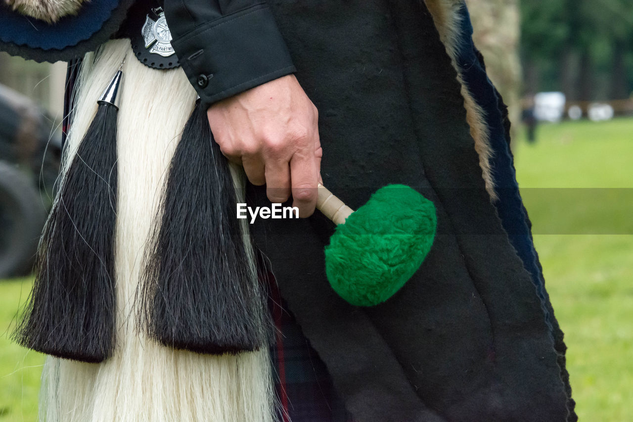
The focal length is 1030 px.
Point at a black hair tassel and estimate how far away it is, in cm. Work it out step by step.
Pixel: (79, 251)
Opposite edges: (62, 354), (120, 68)
Apparent size = √((120 − 62)² + (354 − 68)²) = 292 px
True size ≈ 26.9 cm
Depth = focal length × true size ÷ apparent size = 1030 × 26.9 ÷ 292 = 94.9 cm
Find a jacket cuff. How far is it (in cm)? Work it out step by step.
Pixel: (233, 54)
Opposite edges: (183, 69), (283, 40)
Apparent size = √((283 − 183)² + (69 − 40)²) = 104 px
True size ≈ 9.3 cm
Depth = focal length × true size ÷ apparent size = 1030 × 9.3 ÷ 104 = 92.1 cm
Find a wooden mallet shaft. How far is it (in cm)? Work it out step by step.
Pixel: (332, 206)
Opposite edges: (317, 190), (344, 221)
Apparent size = √((344 − 317)² + (221 − 190)²) = 41 px
True size ≈ 3.9 cm
Depth = focal length × true size ÷ apparent size = 1030 × 3.9 ÷ 41 = 98.0 cm
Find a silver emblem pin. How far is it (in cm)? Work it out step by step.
Pixel: (158, 34)
Opposite edges: (153, 9), (162, 56)
Apparent size = √((162 − 153)² + (56 − 9)²) = 48 px
True size ≈ 4.6 cm
Depth = focal length × true size ÷ apparent size = 1030 × 4.6 ÷ 48 = 98.7 cm
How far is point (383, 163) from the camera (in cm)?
97.3
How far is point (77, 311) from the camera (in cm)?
93.4
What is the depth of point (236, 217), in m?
0.958
